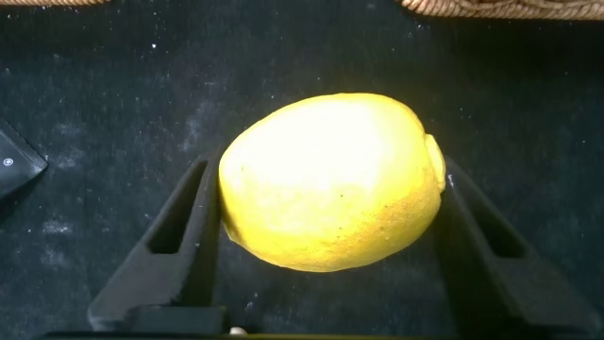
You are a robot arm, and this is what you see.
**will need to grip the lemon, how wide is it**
I'd estimate 72 mm.

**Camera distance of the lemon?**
Estimated at 85 mm.

